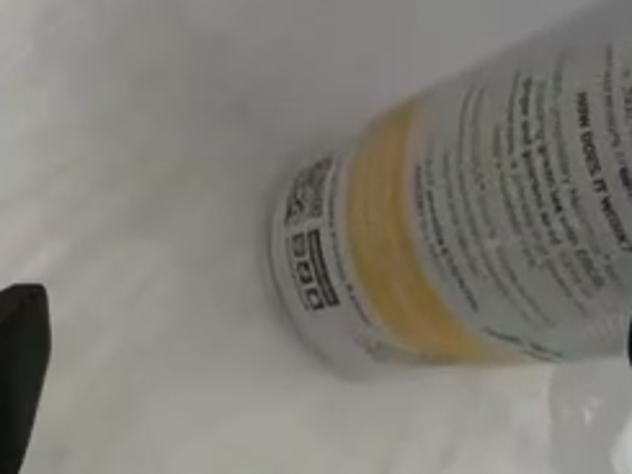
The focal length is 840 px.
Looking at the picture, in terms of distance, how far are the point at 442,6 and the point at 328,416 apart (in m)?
0.122

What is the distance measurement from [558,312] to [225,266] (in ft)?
0.249

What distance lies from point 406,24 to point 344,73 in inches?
1.14

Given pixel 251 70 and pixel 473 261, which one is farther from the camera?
pixel 251 70

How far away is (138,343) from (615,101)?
102 millimetres

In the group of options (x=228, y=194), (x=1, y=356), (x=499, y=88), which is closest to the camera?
(x=1, y=356)

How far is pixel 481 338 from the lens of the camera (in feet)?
0.498

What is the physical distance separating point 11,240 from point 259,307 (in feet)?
0.184

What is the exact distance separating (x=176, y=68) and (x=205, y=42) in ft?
0.035

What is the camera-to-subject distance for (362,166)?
16.4 centimetres

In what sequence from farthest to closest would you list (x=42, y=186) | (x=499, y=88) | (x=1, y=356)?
(x=42, y=186) > (x=499, y=88) > (x=1, y=356)

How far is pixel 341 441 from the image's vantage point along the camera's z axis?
0.193 m

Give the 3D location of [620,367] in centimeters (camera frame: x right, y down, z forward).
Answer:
(8.8, 3.7, 25.3)

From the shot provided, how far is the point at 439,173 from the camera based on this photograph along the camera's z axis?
0.145 m

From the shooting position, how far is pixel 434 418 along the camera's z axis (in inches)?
8.28

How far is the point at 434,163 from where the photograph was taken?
0.478ft

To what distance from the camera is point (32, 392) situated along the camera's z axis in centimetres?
10.0

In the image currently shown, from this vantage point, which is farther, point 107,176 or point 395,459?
point 395,459

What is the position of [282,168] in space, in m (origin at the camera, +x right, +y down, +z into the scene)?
(-0.008, -0.016, 0.198)

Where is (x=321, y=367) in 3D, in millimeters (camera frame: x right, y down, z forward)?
(1, 29, 193)

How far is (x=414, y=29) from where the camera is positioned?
232mm

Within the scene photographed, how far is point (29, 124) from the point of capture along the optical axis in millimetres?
164
